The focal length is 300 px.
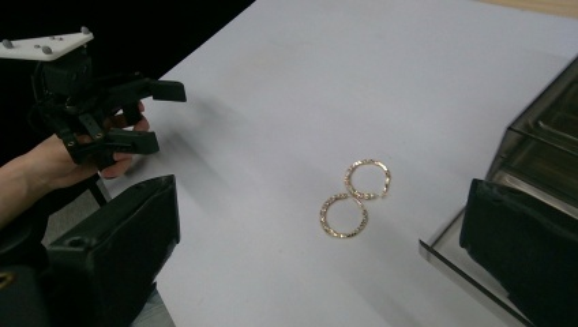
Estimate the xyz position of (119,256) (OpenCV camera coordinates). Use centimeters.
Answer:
(-3.5, 1.9, 6.0)

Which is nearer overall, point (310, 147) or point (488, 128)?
point (488, 128)

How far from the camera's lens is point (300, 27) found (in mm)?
466

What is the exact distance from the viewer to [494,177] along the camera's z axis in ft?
0.669

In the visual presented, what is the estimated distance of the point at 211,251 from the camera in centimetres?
30.9

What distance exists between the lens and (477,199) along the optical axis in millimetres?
81

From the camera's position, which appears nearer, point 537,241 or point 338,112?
point 537,241

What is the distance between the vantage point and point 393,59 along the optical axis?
1.188 ft

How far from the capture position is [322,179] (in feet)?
1.013

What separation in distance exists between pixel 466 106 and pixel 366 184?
129 millimetres

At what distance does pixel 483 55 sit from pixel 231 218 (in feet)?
1.072

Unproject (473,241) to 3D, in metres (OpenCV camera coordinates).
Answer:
(0.052, 0.022, 0.083)

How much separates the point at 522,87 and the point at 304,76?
240 millimetres

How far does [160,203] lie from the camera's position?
0.247 feet

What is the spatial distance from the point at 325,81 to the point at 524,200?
0.334 meters

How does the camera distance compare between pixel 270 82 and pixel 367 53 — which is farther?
pixel 270 82

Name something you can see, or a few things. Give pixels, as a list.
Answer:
- dark see-through box (545,143)

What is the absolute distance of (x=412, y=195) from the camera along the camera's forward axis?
0.267 meters
